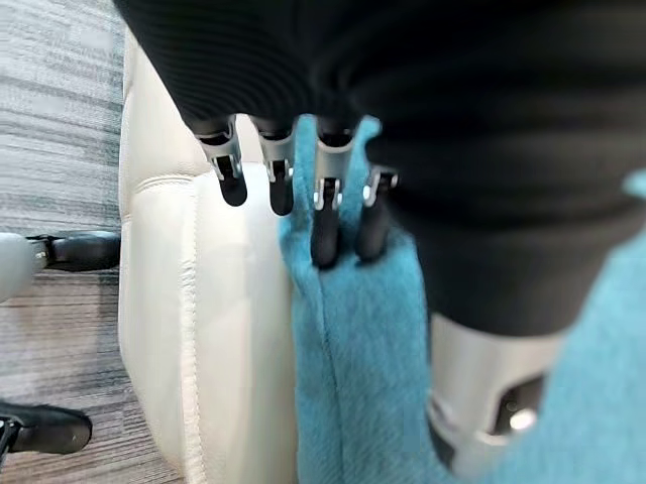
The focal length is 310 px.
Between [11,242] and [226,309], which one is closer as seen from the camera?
[226,309]

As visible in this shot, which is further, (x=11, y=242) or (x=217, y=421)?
(x=11, y=242)

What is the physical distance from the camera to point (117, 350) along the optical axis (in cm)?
55.6

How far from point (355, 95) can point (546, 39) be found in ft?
0.095

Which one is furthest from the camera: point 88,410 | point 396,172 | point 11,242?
point 88,410

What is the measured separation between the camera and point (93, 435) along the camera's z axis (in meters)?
0.529

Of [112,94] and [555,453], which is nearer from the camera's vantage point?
[555,453]

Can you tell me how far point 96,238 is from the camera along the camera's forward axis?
1.770 feet

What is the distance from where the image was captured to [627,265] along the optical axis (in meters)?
0.122

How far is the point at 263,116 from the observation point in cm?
8.5

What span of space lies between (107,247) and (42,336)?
6.69 inches

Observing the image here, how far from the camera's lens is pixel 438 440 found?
7.5 cm

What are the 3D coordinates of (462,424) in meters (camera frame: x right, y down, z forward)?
(0.028, 0.034, 0.066)

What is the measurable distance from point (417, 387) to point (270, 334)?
9.7 cm

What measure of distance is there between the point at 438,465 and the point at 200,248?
17.9 cm

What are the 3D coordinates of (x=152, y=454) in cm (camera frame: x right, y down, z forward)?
(-31.8, 35.0, 57.0)

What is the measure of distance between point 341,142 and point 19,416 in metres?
0.633

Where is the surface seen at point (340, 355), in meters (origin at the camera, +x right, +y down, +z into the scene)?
(0.005, 0.038, 0.128)

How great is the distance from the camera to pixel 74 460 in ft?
1.679

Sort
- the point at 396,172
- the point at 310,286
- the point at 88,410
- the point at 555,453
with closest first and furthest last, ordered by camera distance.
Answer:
the point at 396,172 → the point at 555,453 → the point at 310,286 → the point at 88,410

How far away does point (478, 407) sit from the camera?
6.3 centimetres

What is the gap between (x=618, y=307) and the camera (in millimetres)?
118
